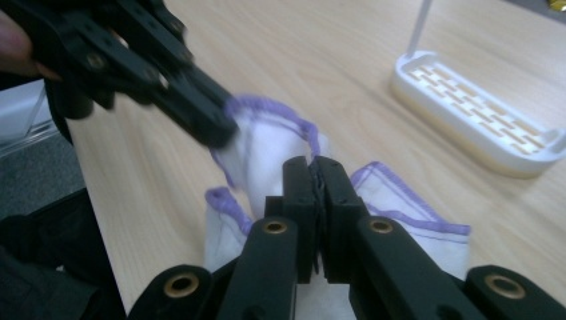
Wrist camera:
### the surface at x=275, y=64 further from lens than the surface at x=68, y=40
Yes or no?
Yes

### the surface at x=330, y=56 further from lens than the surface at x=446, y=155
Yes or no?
Yes

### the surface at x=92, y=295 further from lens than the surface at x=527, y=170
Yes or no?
Yes

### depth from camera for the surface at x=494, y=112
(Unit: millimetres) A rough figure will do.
About 276 mm

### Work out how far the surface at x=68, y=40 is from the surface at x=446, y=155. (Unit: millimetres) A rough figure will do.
About 281 mm

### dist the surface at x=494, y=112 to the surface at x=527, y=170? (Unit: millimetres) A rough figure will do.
About 68 mm

